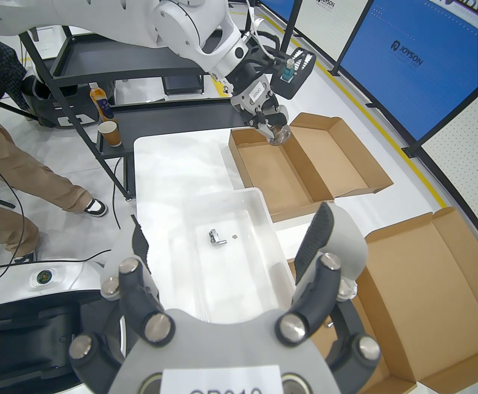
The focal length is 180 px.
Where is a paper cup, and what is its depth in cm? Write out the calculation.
Location: (110, 134)
Edge pixels: (105, 121), (113, 147)
Size in the image = √((113 − 105)² + (147 − 121)²) = 27 px
True size ≈ 10.7 cm
Depth = focal length × true size ÷ size in the image = 180 × 10.7 ÷ 27 = 71.3 cm
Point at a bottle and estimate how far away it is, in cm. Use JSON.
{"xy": [100, 100], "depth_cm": 71.8}
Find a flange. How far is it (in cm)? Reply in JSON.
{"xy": [279, 134], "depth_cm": 39.4}
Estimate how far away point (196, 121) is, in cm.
88.9
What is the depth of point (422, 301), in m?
0.351
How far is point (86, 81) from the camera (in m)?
0.558
